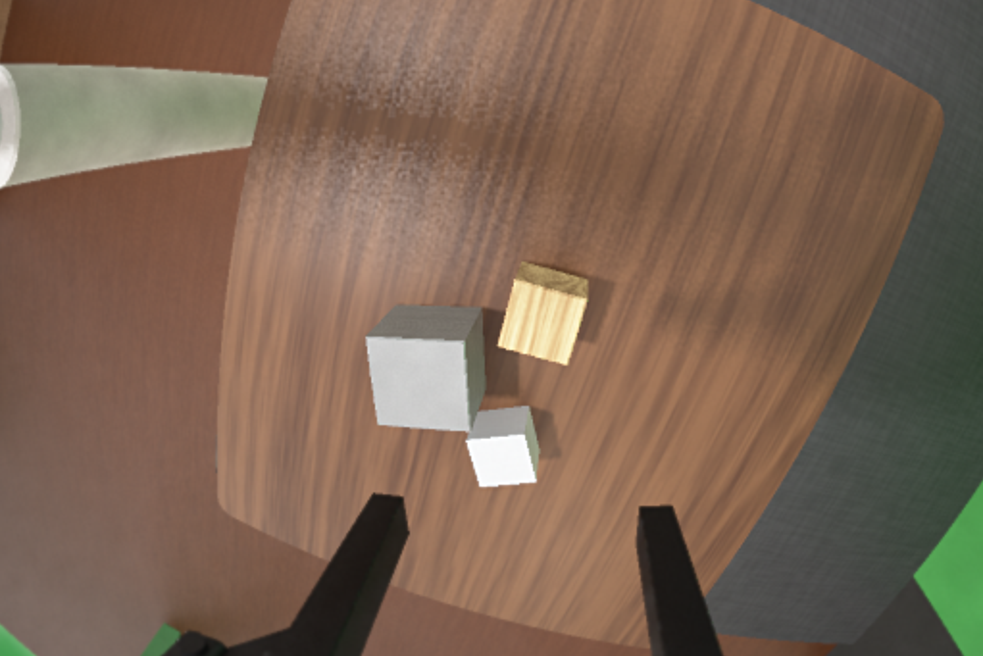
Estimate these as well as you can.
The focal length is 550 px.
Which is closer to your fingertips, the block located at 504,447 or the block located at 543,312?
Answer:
the block located at 543,312
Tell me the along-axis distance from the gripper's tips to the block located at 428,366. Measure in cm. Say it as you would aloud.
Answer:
thirteen centimetres
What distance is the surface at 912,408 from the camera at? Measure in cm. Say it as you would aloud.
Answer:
twenty-nine centimetres
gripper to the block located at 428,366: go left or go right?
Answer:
left
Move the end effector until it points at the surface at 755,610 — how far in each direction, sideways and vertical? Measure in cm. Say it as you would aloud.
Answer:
right by fourteen centimetres and down by twenty-four centimetres
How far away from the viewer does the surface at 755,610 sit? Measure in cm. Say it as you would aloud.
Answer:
thirty-three centimetres
